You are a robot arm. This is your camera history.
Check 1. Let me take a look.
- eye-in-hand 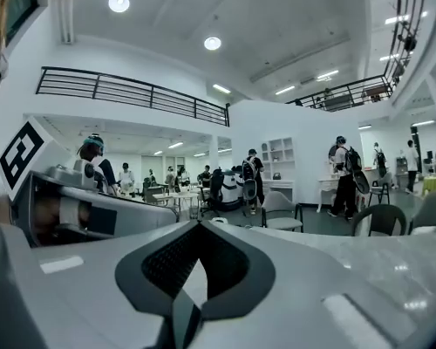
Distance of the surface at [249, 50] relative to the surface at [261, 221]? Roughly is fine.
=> approx 6.0 m
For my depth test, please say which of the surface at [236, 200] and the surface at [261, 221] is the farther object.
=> The surface at [236, 200] is deeper.
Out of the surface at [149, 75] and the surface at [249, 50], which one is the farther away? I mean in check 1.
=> Probably the surface at [249, 50].
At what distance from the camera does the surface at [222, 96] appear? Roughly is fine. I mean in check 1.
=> Depth: 6.1 m.
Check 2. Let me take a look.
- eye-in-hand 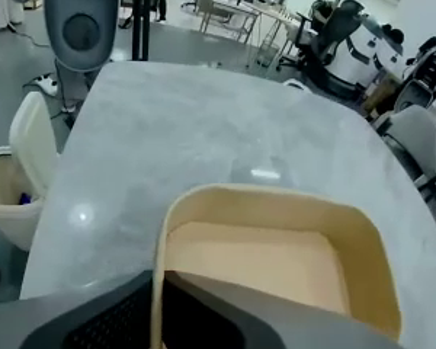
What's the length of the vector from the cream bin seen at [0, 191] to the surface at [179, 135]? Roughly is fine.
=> ~0.7 m
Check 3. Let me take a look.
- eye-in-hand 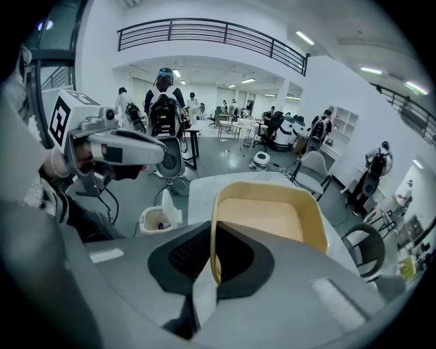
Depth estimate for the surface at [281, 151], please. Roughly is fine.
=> I'd say 2.9 m.
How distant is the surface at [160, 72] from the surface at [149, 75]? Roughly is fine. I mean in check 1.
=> About 0.4 m apart.
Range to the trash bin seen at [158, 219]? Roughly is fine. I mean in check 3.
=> It's about 0.8 m away.
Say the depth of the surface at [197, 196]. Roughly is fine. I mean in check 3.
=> Its depth is about 0.4 m.
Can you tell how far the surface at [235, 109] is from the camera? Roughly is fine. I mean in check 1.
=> The surface at [235, 109] sits about 4.6 m away.
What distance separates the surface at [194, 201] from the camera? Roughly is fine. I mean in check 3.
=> That's 0.4 m.
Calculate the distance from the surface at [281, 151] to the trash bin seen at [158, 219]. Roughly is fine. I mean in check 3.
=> Estimated: 3.4 m.
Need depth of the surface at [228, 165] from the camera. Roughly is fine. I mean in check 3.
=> It's roughly 2.0 m from the lens.
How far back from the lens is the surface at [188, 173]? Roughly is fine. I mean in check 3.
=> I'd say 1.7 m.
